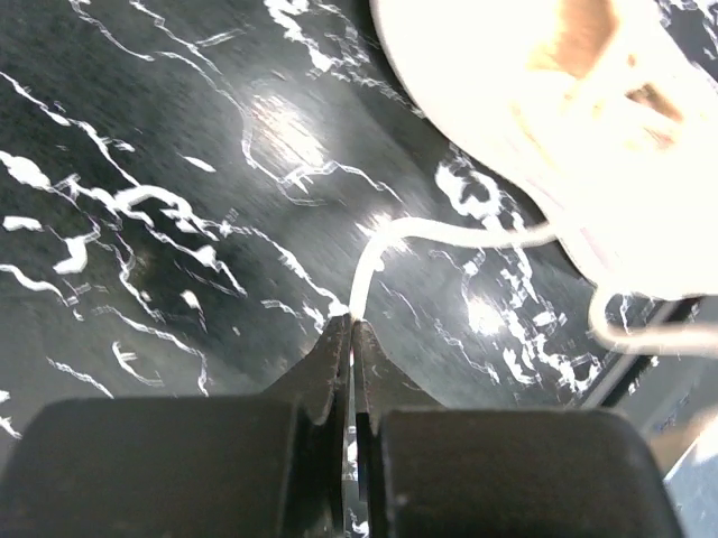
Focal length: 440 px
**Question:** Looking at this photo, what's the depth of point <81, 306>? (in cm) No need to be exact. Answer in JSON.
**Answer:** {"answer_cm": 18}

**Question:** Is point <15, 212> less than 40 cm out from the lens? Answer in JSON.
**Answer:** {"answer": true}

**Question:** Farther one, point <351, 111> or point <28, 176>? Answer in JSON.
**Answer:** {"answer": "point <351, 111>"}

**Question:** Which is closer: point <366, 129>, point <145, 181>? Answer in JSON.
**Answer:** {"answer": "point <145, 181>"}

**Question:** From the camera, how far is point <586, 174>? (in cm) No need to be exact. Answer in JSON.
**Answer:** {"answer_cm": 19}

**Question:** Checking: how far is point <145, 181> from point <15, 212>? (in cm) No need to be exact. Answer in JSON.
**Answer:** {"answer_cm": 5}

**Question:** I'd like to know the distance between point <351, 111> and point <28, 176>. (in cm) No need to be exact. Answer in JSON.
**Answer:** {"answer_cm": 13}

